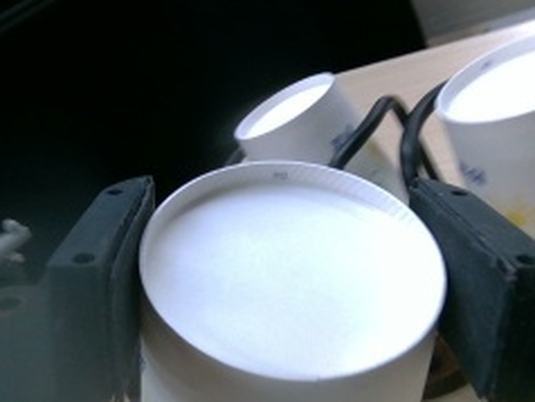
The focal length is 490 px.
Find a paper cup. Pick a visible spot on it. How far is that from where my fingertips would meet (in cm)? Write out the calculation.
Where the fingertips would meet: at (275, 221), depth ≈ 11.2 cm
Paper cup: at (293, 263), depth ≈ 8.5 cm
Ahead = object depth − fingertip depth = 8.5 − 11.2 = -2.7 cm
Right of the fingertips ≈ 0.1 cm
Down from the fingertips ≈ 0.5 cm
Total distance = √(ahead² + right² + down²) = √((-2.7)² + 0.1² + 0.5²) = 2.7 cm
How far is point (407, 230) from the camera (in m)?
0.090
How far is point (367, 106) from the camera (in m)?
0.554
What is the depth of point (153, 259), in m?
0.083
